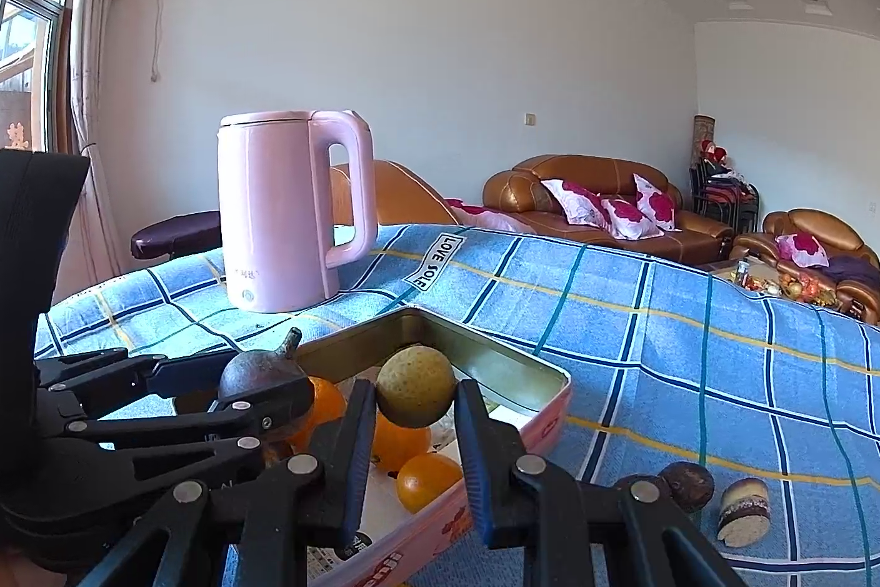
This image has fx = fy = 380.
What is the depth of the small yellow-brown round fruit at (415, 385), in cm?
11.9
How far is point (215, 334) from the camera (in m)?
0.337
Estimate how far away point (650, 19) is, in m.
2.519
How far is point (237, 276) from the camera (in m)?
0.395
